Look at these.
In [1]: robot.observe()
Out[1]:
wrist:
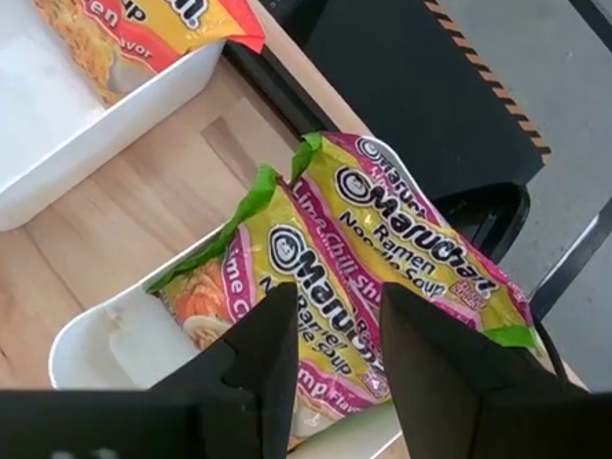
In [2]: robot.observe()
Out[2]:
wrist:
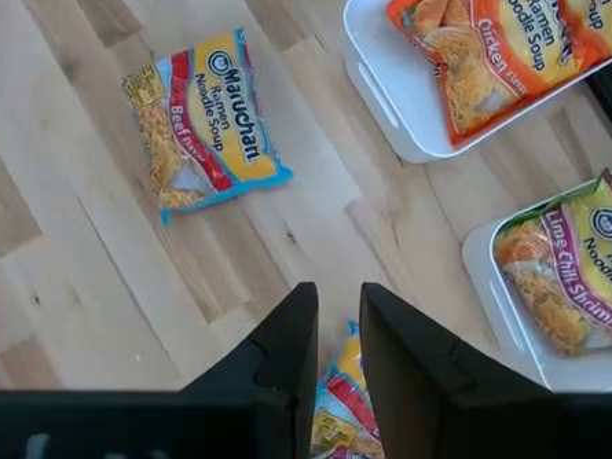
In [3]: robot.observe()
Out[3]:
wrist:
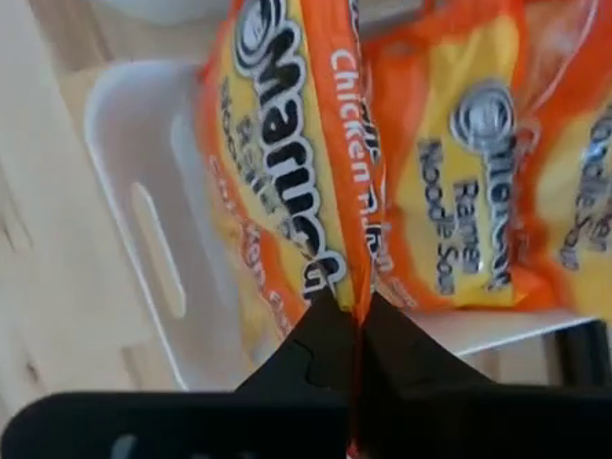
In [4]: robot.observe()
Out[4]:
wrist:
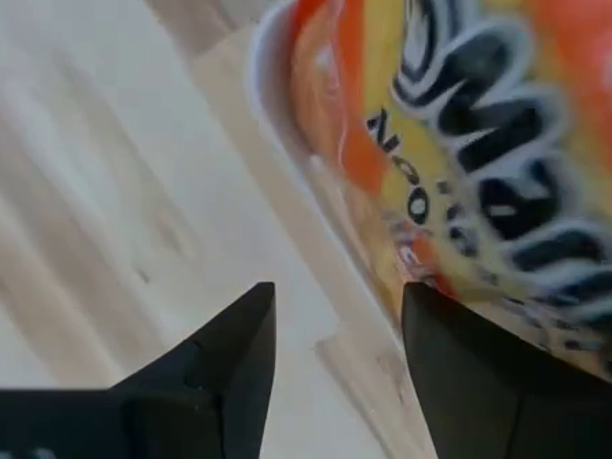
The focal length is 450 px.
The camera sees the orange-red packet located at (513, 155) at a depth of 2.5 inches.
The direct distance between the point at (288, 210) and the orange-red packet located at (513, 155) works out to 6.3 inches.
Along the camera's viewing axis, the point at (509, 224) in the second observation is 14.0 inches out.
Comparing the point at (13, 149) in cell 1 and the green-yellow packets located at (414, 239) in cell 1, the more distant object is the point at (13, 149) in cell 1.
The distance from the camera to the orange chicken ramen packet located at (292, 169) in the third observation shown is 3.8 inches.
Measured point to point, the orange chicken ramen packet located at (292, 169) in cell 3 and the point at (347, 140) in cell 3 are 0.5 inches apart.
